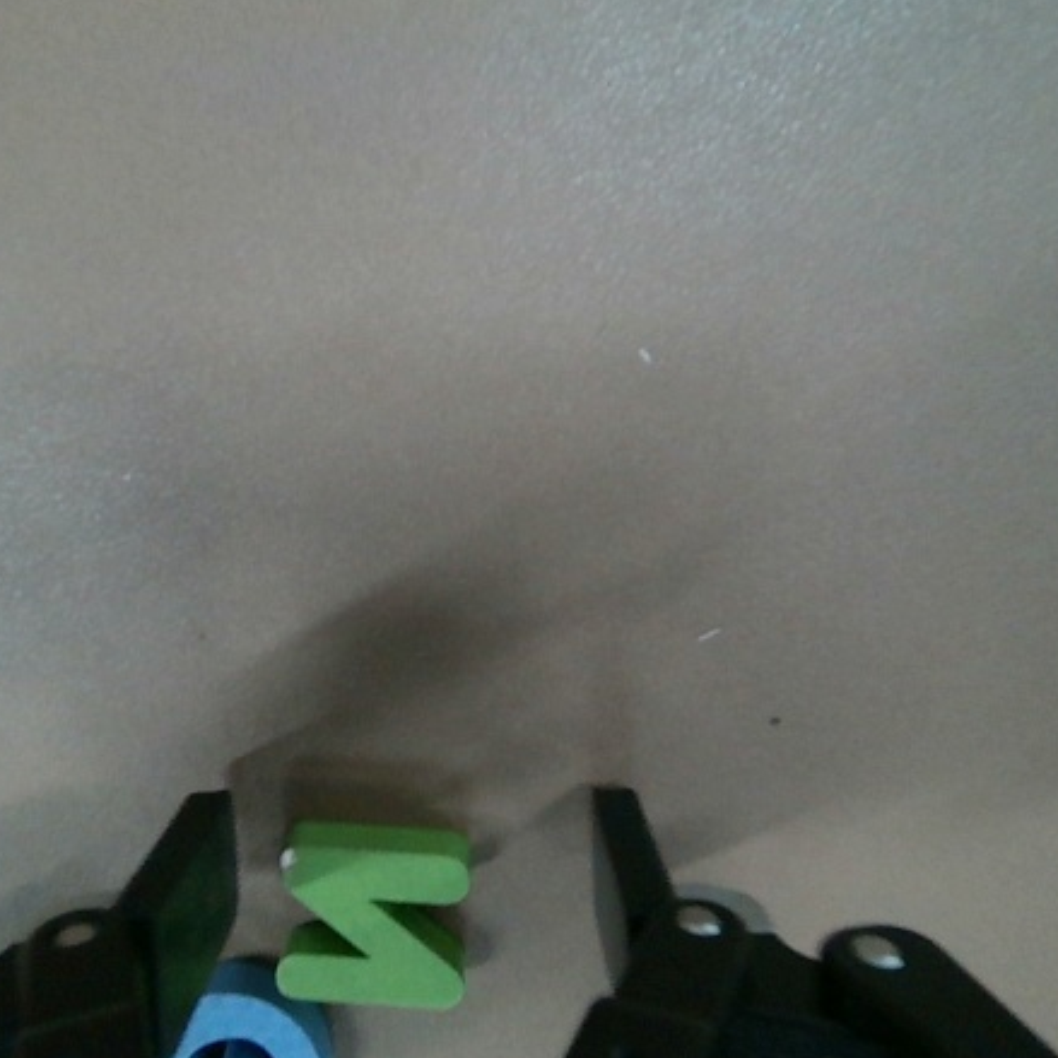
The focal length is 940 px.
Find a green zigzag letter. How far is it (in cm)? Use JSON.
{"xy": [374, 950], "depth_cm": 15.6}
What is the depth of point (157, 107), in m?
0.136
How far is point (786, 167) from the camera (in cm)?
13.4
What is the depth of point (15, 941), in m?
0.167
